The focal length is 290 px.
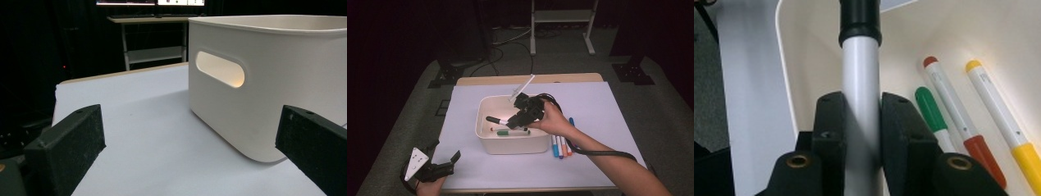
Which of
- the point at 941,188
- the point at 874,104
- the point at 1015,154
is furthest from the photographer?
the point at 1015,154

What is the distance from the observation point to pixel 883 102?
10.4 cm

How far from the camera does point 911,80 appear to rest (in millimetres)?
297

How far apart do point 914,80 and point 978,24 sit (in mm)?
77

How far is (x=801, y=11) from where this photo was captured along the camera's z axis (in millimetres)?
190

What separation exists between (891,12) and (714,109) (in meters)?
1.052

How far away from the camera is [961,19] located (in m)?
0.270

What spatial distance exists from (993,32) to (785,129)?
22.1 cm

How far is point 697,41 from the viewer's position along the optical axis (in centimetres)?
121.3

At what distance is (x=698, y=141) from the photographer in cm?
102.7

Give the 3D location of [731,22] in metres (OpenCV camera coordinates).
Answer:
(-0.178, -0.098, 0.354)

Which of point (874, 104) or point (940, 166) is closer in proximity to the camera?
point (940, 166)

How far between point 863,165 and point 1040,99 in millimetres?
215

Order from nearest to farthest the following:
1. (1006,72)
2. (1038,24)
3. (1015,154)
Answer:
(1038,24) < (1015,154) < (1006,72)

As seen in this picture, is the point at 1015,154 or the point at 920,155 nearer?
the point at 920,155

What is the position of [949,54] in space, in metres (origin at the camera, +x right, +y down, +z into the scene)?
(0.081, -0.044, 0.298)

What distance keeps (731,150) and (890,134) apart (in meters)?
0.256

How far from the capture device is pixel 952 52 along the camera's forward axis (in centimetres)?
29.8

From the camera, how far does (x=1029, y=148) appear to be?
253 mm

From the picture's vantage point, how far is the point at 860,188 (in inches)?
3.54

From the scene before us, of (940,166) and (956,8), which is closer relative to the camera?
(940,166)

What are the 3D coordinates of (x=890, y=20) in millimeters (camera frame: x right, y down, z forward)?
(19, -66, 246)
